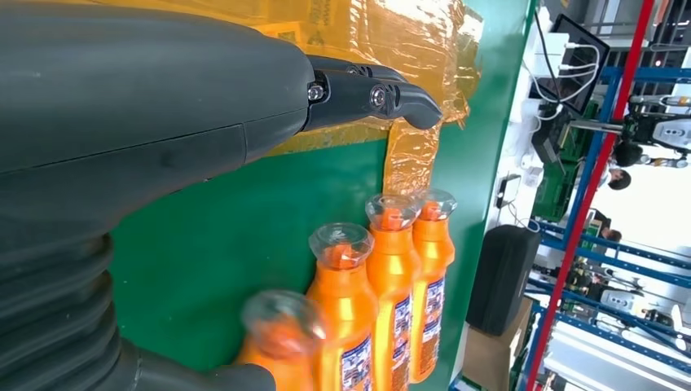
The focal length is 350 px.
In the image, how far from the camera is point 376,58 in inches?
13.17

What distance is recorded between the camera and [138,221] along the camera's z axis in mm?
213

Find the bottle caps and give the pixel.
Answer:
(341, 243)

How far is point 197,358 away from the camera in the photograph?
277mm
